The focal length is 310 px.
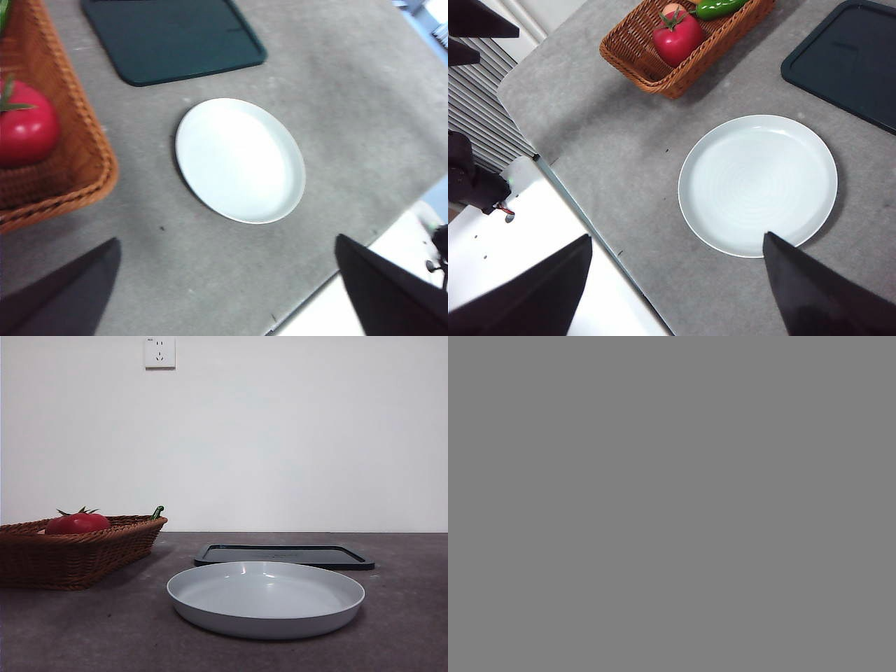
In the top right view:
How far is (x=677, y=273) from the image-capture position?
375 mm

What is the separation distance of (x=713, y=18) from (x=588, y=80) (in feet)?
0.850

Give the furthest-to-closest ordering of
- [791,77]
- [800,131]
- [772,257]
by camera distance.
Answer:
[791,77], [800,131], [772,257]

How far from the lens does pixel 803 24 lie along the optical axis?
0.478 metres

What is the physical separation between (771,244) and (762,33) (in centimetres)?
46.6

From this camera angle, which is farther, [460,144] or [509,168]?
[509,168]

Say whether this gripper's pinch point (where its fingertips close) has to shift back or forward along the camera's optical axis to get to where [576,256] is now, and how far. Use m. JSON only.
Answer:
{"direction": "back", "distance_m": 0.018}

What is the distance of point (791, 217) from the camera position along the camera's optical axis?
0.355 m

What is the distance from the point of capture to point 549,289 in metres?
0.089

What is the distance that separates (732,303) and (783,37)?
15.12 inches

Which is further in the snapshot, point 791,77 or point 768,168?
point 791,77

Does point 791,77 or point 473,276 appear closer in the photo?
point 791,77

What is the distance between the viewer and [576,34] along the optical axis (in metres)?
0.701

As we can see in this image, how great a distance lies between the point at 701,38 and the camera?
0.479 meters

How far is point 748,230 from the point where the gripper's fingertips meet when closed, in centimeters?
26.0

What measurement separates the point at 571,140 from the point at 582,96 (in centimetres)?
9.9

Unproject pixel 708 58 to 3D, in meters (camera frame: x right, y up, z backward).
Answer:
(0.046, 0.165, -0.480)

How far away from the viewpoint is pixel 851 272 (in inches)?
12.33

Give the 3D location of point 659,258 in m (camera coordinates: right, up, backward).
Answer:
(-0.022, -0.113, -0.393)

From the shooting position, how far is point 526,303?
7.9cm

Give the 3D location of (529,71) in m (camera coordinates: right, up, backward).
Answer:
(-0.329, 0.214, -0.705)

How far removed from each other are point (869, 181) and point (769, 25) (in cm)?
29.3

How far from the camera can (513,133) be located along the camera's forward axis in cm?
154.5

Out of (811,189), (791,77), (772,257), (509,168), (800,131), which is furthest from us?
(509,168)

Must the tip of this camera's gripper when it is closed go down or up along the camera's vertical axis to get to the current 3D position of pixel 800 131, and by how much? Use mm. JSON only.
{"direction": "up", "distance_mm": 73}

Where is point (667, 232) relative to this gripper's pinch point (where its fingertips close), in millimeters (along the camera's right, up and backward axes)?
(-14, -55, -281)

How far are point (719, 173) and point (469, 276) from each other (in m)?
0.416
